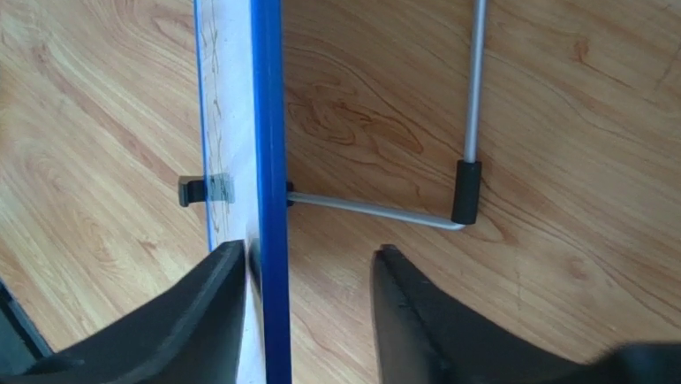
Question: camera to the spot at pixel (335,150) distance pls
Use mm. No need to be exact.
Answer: 291 mm

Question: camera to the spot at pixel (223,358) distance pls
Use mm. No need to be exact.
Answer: 112 mm

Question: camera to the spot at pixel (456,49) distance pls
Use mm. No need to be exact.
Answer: 243 mm

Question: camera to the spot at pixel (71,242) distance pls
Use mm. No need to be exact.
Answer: 483 mm

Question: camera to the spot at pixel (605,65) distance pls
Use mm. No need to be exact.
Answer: 210 mm

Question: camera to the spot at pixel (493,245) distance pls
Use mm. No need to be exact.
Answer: 248 mm

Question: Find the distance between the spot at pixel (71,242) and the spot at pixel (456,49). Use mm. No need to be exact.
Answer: 386 mm

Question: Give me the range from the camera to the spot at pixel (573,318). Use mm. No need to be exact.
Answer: 232 mm

